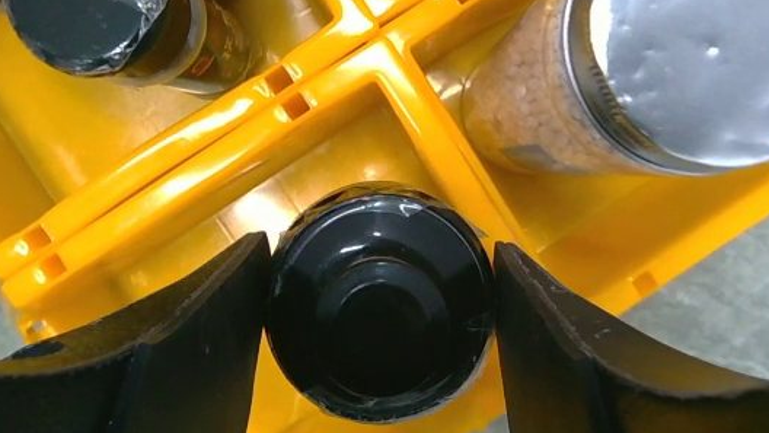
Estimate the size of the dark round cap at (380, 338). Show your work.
Actual size ~ 5.4 cm
Edges: (380, 184), (380, 422)
Size in the image = 422 - 184 = 238 px
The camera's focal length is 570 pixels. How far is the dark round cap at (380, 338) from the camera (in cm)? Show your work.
Depth = focal length * actual size / size in the image = 570 * 5.4 / 238 = 12.9 cm
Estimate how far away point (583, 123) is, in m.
0.124
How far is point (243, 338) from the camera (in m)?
0.115
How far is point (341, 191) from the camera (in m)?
0.141
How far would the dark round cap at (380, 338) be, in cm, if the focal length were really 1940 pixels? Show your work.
Depth = focal length * actual size / size in the image = 1940 * 5.4 / 238 = 44.0 cm
